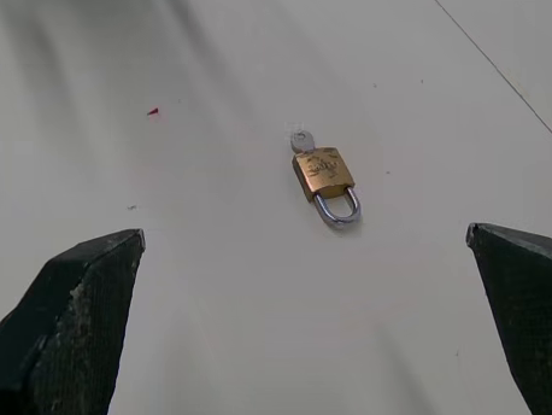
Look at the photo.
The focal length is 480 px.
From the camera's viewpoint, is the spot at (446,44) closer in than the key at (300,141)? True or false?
false
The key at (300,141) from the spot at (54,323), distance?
Approximately 191 mm.
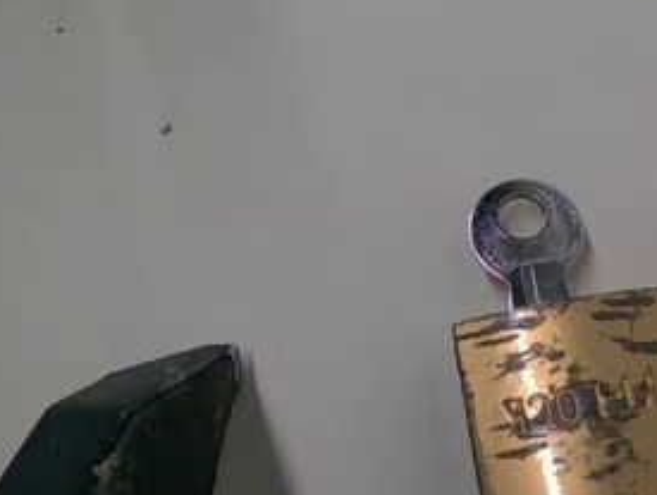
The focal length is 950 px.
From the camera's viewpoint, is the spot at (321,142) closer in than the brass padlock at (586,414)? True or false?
false
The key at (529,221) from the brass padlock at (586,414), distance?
Approximately 26 mm.
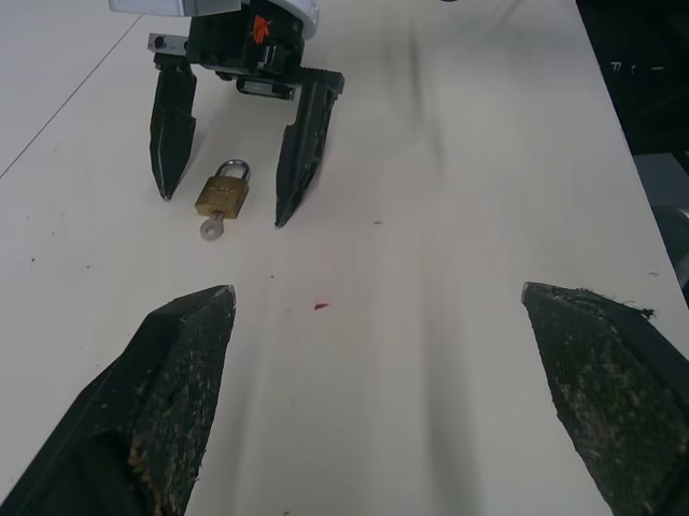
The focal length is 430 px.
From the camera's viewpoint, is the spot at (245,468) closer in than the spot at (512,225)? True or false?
true
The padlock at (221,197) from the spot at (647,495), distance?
Approximately 214 mm.
